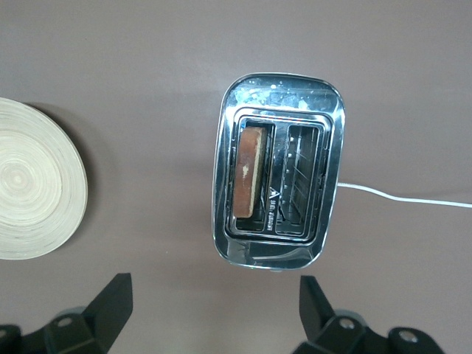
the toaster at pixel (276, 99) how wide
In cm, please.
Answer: 15
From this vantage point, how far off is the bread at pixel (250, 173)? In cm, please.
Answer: 31
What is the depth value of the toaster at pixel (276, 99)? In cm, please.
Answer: 33
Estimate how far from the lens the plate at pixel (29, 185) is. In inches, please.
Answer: 21
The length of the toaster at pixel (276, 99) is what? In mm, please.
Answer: 247
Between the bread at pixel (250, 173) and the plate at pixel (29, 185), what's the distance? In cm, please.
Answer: 48
